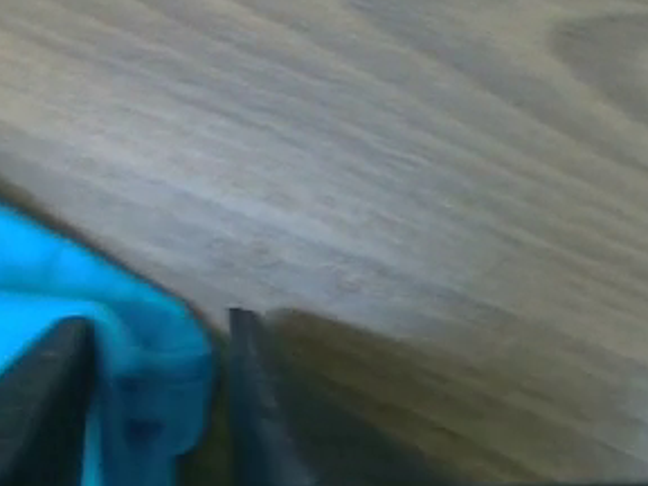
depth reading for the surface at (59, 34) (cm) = 17.0
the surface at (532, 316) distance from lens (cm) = 14.5
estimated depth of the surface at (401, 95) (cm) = 15.1
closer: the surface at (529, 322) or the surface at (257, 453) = surface at (257, 453)
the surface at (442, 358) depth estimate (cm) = 14.8
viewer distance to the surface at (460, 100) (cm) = 14.9
